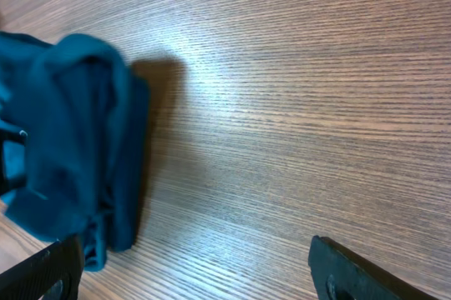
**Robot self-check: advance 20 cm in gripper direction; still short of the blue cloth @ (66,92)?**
No.

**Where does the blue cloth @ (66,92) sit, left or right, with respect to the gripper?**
From what I can see, left.

